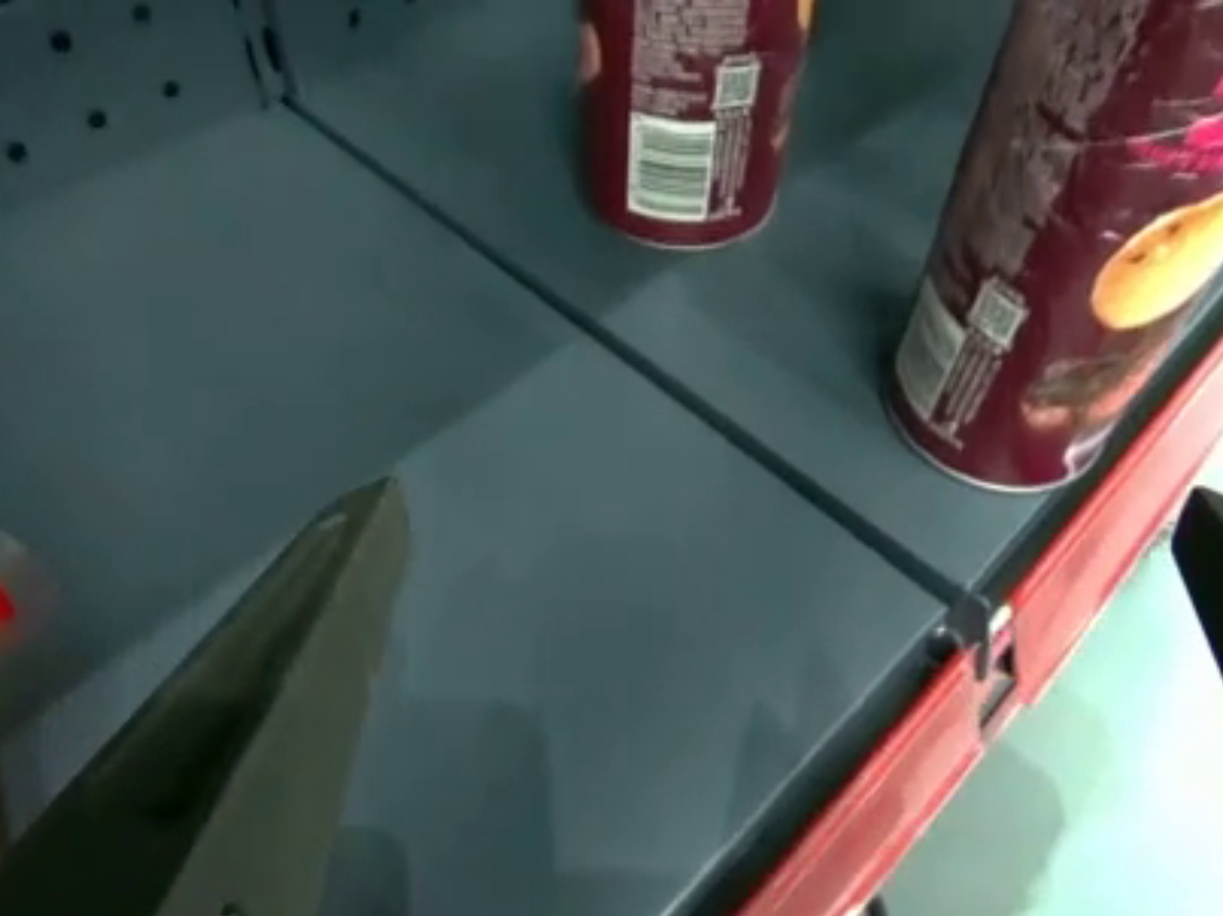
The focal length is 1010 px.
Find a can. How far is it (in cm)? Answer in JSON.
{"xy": [1160, 95], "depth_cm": 18.9}
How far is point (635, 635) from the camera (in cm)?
24.7
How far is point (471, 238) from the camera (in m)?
0.317
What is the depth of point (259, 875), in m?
0.086
